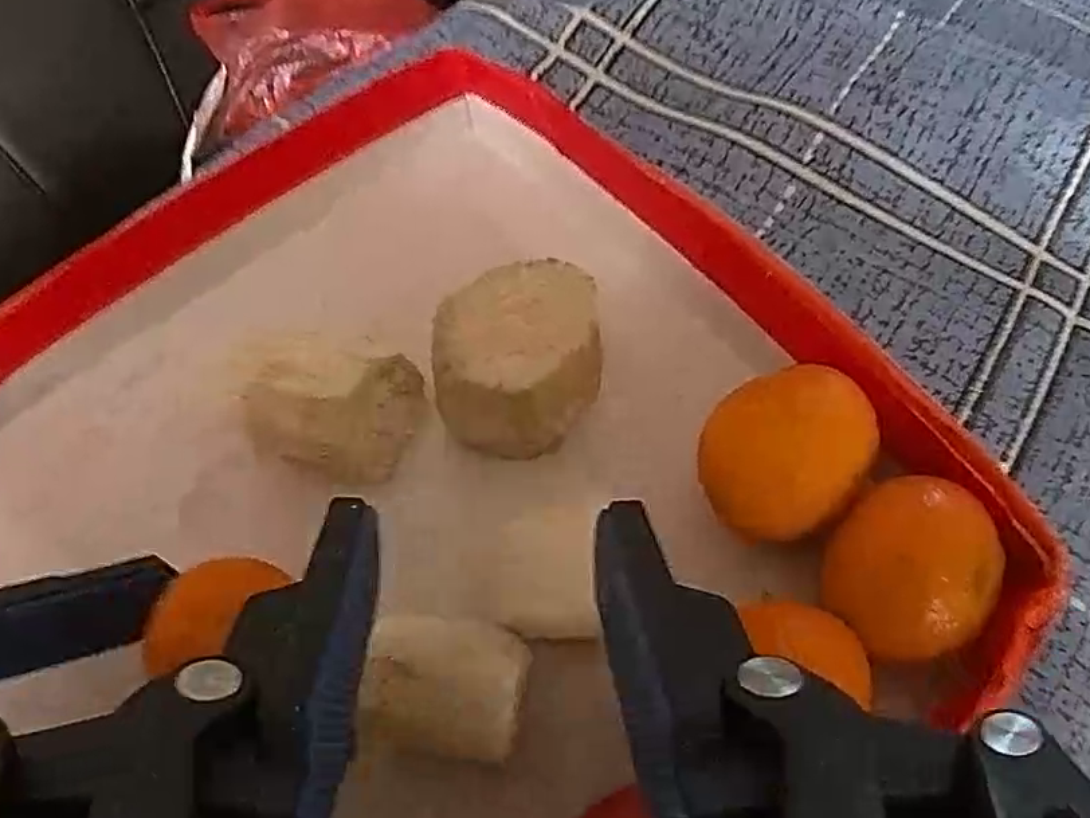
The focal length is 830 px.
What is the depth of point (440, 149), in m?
0.228
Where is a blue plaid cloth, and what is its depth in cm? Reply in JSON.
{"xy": [983, 74], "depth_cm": 19.1}
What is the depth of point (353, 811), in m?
0.134
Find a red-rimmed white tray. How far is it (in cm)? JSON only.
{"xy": [73, 431], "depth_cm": 19.7}
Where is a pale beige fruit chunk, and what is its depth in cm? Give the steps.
Location: (513, 359)
Opposite edges: (508, 265), (526, 457)
Apparent size = sqrt((526 - 508)**2 + (457 - 265)**2) = 193 px
Real size ~ 4.0 cm
Distance from the camera = focal length * real size / apparent size = 830 * 4.0 / 193 = 17.2 cm
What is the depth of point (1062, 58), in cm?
22.2
